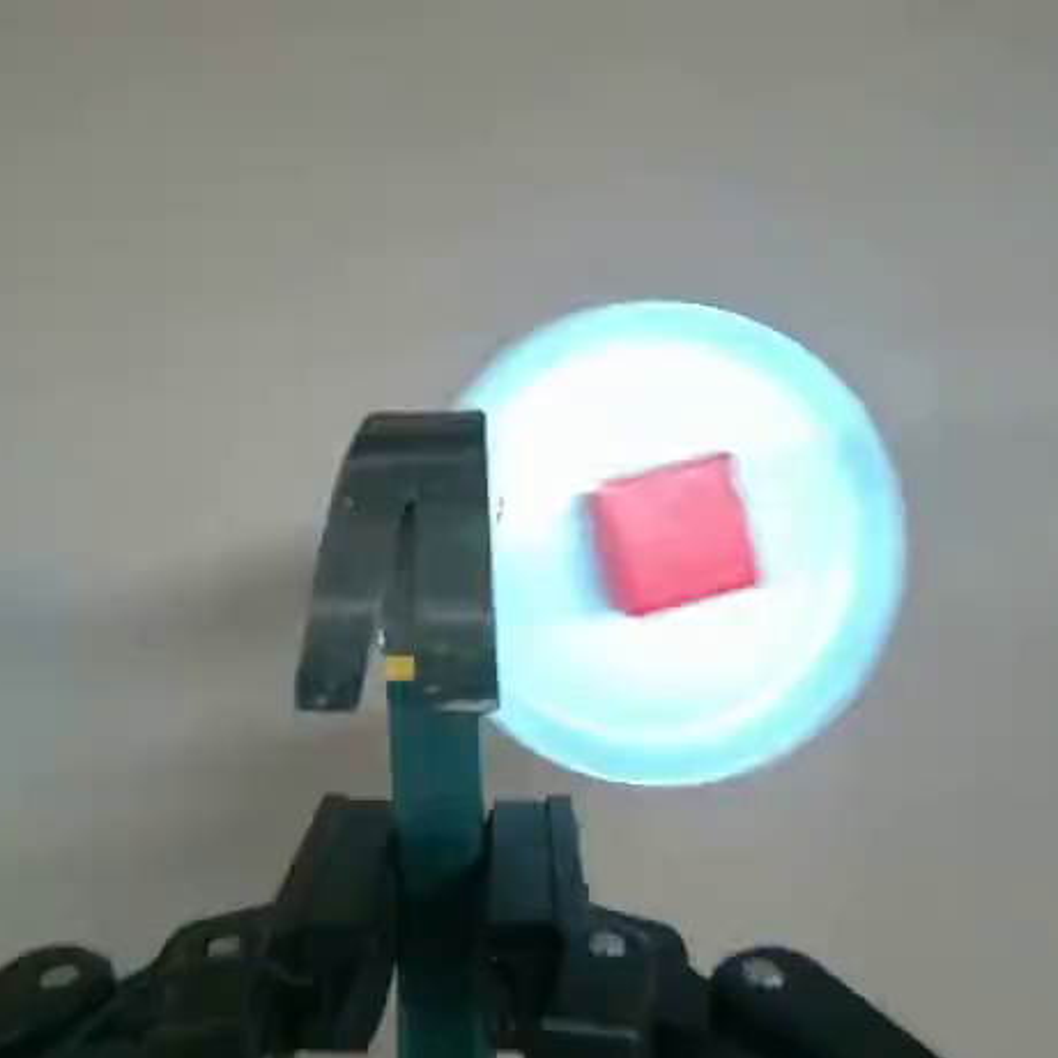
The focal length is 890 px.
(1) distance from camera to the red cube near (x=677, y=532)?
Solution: 30.9 cm
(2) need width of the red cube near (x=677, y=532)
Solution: 5.3 cm
